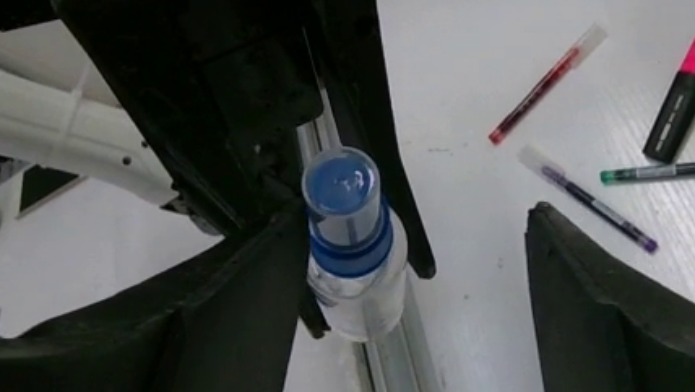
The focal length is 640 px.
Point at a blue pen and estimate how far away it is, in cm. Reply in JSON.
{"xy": [533, 160], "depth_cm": 55.2}
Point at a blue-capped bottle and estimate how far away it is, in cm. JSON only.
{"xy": [359, 249], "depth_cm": 16.0}
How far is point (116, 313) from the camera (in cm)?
8.1
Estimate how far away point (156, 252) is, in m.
0.72
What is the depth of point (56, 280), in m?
0.78
